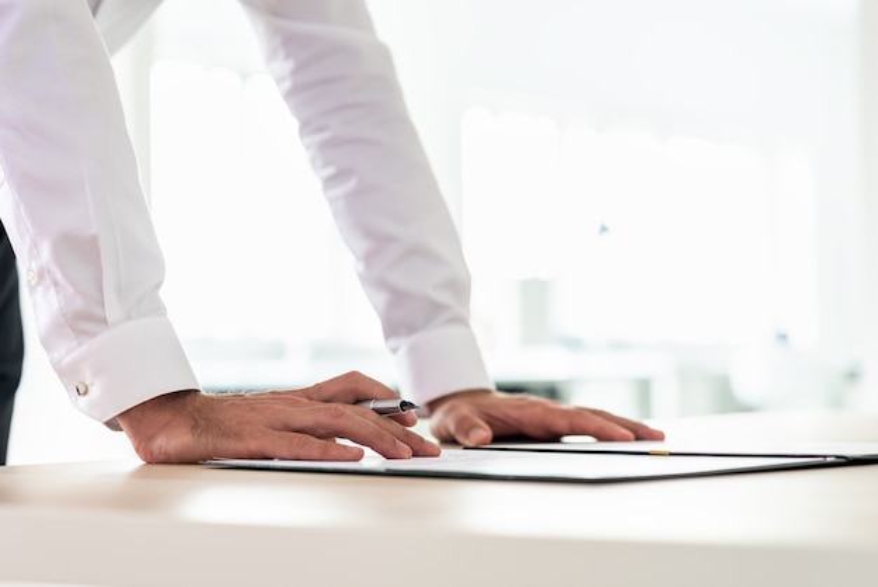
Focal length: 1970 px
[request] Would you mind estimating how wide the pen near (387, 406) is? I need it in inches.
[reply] My estimate is 0.4 inches.
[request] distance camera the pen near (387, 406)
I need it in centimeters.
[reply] The pen near (387, 406) sits about 137.1 centimeters away.
